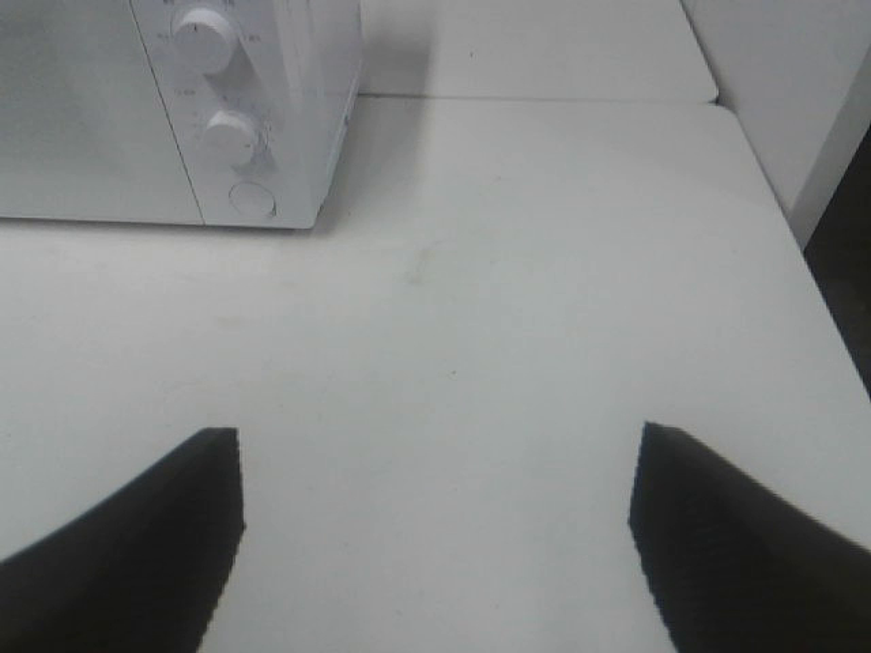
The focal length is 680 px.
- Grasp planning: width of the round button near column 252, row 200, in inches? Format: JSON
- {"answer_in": 1.4}
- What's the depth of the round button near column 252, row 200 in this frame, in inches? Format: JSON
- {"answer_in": 21.3}
